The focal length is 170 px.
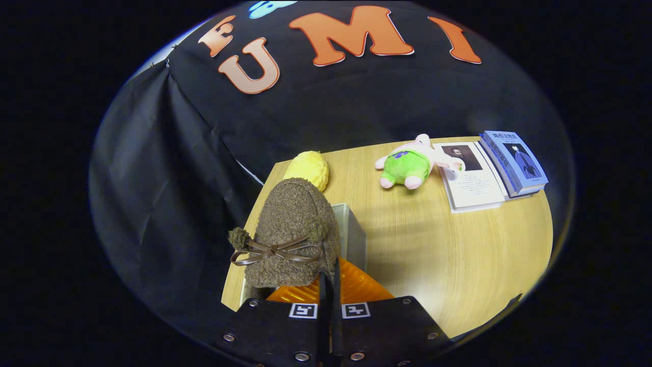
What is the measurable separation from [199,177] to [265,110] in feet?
1.761

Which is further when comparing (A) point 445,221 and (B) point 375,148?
(B) point 375,148

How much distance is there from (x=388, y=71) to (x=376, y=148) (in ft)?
1.140

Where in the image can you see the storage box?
(354, 232)

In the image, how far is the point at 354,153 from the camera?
2.045ft

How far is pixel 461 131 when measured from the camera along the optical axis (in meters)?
0.509

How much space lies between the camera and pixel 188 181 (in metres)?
0.638

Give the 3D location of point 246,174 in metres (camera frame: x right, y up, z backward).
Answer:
(-0.522, 0.111, -0.947)

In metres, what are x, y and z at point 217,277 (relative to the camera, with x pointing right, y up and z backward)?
(-0.633, -0.559, -0.650)

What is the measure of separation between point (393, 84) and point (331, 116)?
0.970ft

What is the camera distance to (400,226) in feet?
1.260

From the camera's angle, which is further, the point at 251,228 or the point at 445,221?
the point at 251,228

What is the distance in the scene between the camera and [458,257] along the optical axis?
26.8 centimetres

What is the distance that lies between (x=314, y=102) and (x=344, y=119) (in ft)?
0.485

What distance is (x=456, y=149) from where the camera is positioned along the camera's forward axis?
418mm

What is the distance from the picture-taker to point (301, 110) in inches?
24.91

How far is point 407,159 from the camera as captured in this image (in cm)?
36.9

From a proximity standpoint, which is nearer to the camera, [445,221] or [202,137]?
[445,221]
